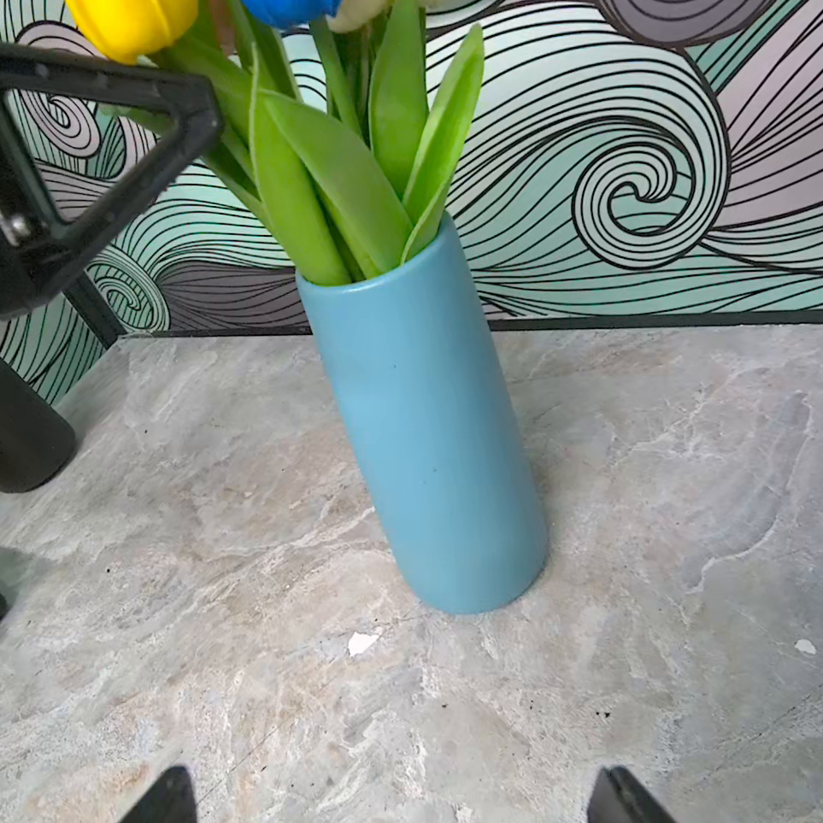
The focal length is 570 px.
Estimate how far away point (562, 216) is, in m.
0.50
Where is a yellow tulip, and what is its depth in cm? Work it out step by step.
Position in the image: (133, 6)
Edges: (73, 14), (196, 14)
Size in the image = 196 − 73 = 123 px
True size ≈ 3.3 cm
Depth = focal length × true size / size in the image = 570 × 3.3 / 123 = 15.3 cm
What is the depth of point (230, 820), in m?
0.34
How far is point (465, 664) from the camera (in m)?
0.35
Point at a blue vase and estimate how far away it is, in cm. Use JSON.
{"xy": [407, 348], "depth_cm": 24.5}
